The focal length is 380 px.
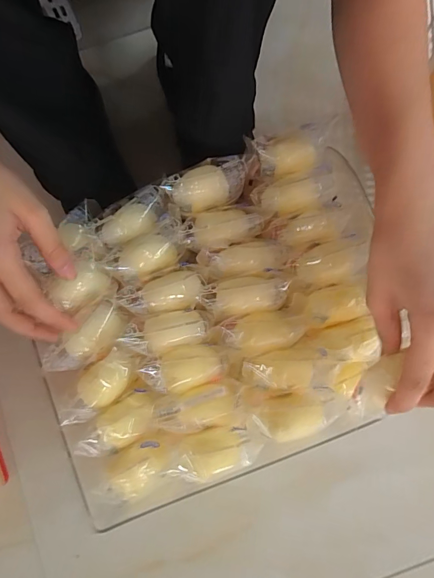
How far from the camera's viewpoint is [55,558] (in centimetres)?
46.2

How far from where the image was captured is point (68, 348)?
349 millimetres

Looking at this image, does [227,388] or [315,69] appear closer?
[227,388]

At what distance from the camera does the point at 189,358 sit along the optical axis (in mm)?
343

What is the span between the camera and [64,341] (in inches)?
13.62

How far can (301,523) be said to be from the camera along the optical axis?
0.469m

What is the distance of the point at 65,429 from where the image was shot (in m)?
0.338

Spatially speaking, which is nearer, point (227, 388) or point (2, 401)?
point (227, 388)

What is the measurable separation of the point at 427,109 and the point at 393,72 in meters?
0.036

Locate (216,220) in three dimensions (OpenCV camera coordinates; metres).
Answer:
(-0.001, -0.065, 0.364)

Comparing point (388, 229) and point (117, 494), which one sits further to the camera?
point (117, 494)

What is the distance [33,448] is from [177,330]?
0.293m

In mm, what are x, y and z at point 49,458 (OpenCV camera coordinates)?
(-213, 216, 490)

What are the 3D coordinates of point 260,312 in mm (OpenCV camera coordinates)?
(42, 22, 367)

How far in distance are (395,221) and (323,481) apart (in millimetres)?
373

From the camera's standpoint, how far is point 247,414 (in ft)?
1.108

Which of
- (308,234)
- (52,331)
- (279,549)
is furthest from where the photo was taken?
(279,549)

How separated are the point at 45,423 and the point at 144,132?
1.387ft

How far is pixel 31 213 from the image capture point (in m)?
0.281

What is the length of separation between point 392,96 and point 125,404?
331mm

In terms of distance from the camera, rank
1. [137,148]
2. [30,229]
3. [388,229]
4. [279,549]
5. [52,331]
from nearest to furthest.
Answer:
[388,229] → [30,229] → [52,331] → [279,549] → [137,148]

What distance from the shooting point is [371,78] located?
0.930 feet

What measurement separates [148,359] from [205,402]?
0.064 m
